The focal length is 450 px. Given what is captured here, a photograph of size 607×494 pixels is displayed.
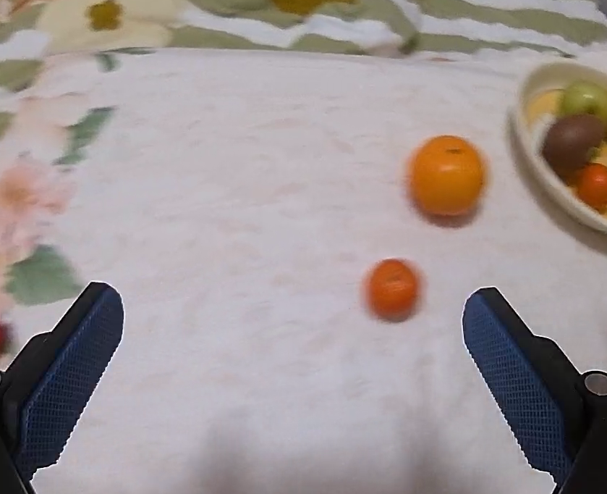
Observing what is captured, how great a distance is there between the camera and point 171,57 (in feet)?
1.258

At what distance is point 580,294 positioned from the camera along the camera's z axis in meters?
0.289

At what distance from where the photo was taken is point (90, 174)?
321 mm

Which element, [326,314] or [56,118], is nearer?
[326,314]

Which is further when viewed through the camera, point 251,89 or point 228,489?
point 251,89

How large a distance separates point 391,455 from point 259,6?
2.336ft

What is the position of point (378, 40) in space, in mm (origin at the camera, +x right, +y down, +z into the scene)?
(113, -298, 595)

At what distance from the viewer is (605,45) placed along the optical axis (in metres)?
0.689

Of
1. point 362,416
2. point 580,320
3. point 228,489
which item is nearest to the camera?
point 228,489

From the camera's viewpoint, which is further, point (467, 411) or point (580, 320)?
point (580, 320)

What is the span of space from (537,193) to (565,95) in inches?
3.71

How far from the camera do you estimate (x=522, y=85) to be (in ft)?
1.107

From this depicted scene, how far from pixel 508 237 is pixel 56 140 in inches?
14.82

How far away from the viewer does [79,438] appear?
0.236m

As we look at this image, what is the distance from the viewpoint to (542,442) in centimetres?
7.2

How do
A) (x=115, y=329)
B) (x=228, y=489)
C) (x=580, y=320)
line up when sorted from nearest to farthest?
1. (x=115, y=329)
2. (x=228, y=489)
3. (x=580, y=320)

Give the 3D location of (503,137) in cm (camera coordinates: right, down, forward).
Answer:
(17.6, -9.0, 35.4)

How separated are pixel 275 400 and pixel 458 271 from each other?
0.489 feet

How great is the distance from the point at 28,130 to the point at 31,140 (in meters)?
0.015

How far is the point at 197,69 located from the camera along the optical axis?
0.377m

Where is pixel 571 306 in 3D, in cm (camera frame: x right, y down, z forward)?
(19.6, 5.2, 28.5)

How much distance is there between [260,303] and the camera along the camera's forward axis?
0.285 m

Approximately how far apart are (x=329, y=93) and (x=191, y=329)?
0.227 m
